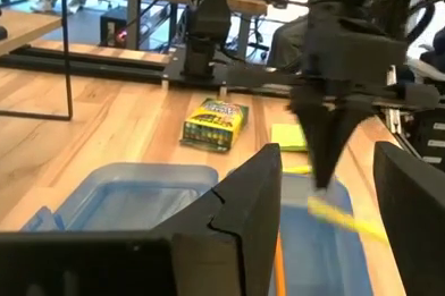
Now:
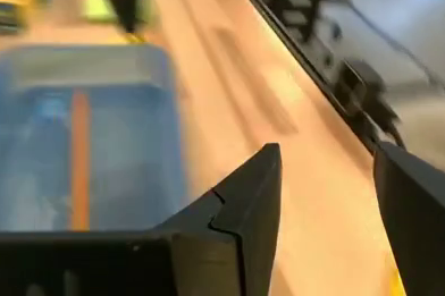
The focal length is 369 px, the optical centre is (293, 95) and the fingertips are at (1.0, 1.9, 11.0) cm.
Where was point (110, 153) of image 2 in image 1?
[299, 269]
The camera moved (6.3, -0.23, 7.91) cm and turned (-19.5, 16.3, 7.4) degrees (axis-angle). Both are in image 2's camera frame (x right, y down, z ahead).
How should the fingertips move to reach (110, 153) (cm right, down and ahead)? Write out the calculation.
In image 1: (299, 269)
Lens distortion: small
Corrected for the turn = (299, 269) rotated by (19.5, -16.3, -7.4) degrees = (209, 139)
Shift in x = 209 - 110 = 99 px
Pixels from centre = 209 - 293 = -84 px
Depth = (focal length * move right - pixels from centre * move ahead) / shift = (369 * 6.3 - (-84) * 7.91) / 99 = (2324.7 - (-664.44)) / 99 = 2989.14 / 99 = 30.2 cm
Right of the camera = (x - centre x) * depth / focal length = (110 - 293) * 30.2 / 369 = -15.0 cm
Down from the camera = (y - centre y) * depth / focal length = (153 - 95) * 30.2 / 369 = 4.7 cm
Offset = (right, down, depth) - fingertips = (-15.0, 4.7, 30.2) - (1.0, 1.9, 11.0) = (-16.0, 2.8, 19.2) cm
Is that point where the fingertips would close? no
